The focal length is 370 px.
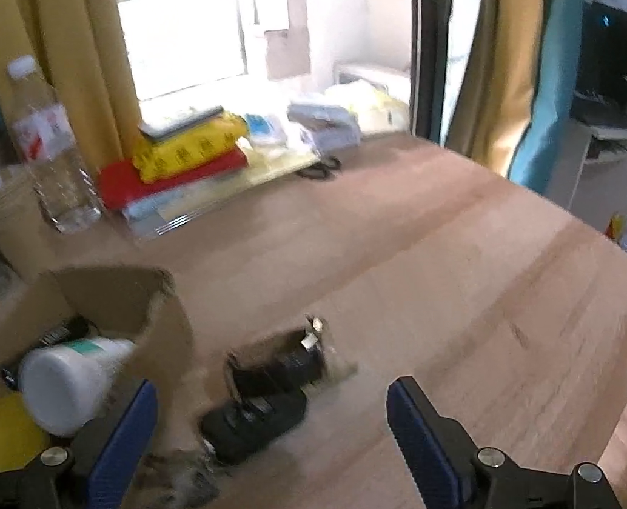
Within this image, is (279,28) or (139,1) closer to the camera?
(139,1)

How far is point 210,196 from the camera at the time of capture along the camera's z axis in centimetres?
42.3

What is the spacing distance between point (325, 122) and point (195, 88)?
5.910 feet

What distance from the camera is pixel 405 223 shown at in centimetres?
36.9

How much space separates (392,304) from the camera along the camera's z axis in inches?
11.32

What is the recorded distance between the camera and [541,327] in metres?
0.259

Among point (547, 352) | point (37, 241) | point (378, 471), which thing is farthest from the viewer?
point (37, 241)

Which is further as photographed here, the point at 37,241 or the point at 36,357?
the point at 37,241

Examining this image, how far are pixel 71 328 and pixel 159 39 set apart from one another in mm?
2003

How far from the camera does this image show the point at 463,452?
0.242ft

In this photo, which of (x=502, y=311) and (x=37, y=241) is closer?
(x=502, y=311)

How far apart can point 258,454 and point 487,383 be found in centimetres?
15.8

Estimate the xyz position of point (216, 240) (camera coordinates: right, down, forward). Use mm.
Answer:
(-96, -14, 362)

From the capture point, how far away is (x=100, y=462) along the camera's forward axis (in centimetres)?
6.3

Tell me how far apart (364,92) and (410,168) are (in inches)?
6.37

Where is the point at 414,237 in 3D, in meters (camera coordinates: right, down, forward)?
(0.097, -0.017, 0.351)

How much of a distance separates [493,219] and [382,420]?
26.1cm

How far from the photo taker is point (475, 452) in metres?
0.073

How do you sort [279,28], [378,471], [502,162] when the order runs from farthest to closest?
[279,28] → [502,162] → [378,471]

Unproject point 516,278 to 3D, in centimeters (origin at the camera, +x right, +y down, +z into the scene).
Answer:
(18.5, 1.8, 30.3)

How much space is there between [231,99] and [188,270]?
201.5cm

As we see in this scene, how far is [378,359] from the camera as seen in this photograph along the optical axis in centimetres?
24.9

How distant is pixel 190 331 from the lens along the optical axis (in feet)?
0.812
